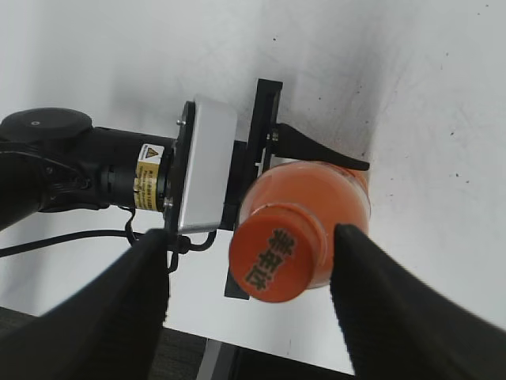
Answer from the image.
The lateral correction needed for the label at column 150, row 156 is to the left.
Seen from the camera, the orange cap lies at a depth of 130 mm.
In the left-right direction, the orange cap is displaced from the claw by 8 mm to the right.
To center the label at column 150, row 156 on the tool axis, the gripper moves 68 mm to the left and 28 mm down.
